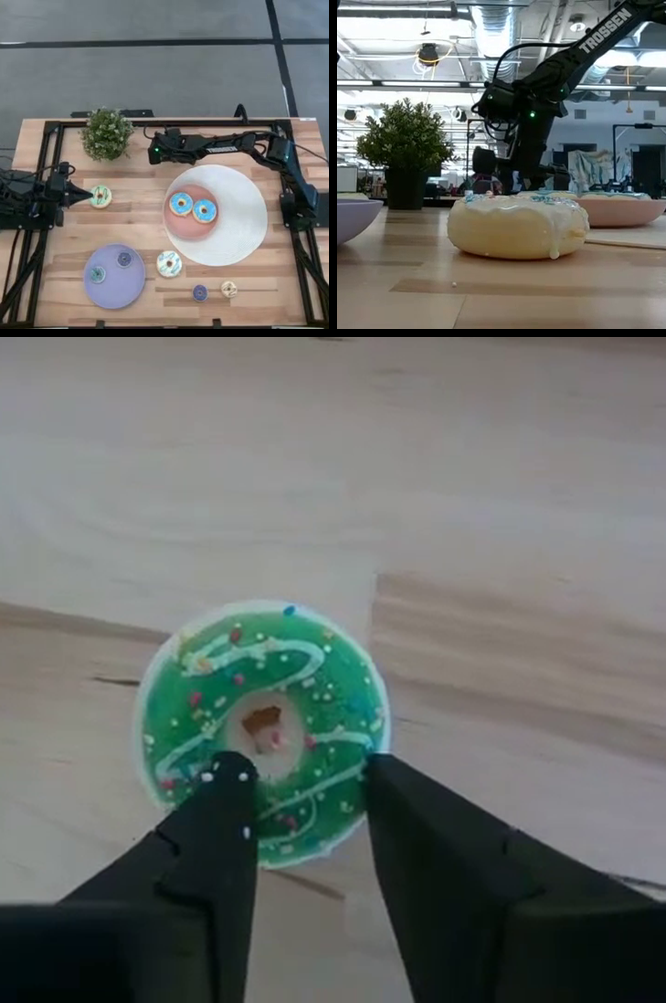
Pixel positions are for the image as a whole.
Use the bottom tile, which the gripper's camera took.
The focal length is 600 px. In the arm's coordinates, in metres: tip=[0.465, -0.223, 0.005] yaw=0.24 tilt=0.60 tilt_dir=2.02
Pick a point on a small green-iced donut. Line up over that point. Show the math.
Small green-iced donut: pixel (263, 715)
Where the gripper would land: (312, 776)
Offset right in the picture ≈ -0.009 m
Offset up in the picture ≈ 0.010 m
Picture right, in the arm's axes = (cos(yaw), sin(yaw)) = (cos(0.24), sin(0.24)) = (0.971, 0.238)
Picture up, in the arm's axes = (-sin(yaw), cos(yaw)) = (-0.238, 0.971)
Move = offset right × picture right + offset up × picture up = -0.009 × (0.971, 0.238) + 0.010 × (-0.238, 0.971) = (-0.011, 0.008) m
New position = tip + move = (0.465, -0.223) + (-0.011, 0.008) = (0.454, -0.215) m
Distance to move = √((-0.011)² + 0.008²) = 0.014 m
Lined up to begin with (within 0.02 m)? 0.014 < 0.02, so yes
